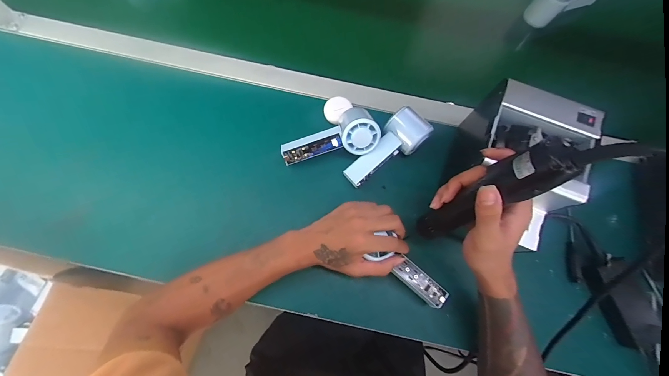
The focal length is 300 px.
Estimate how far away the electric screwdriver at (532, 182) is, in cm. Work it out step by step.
Edges: (417, 230), (642, 143)
Actual size across the line of sight ≈ 24.5 cm
Apparent size = √((642 - 417)² + (230 - 143)²) = 241 px
Distance = focal length · actual size / apparent size = 300 · 24.5 / 241 = 30.5 cm
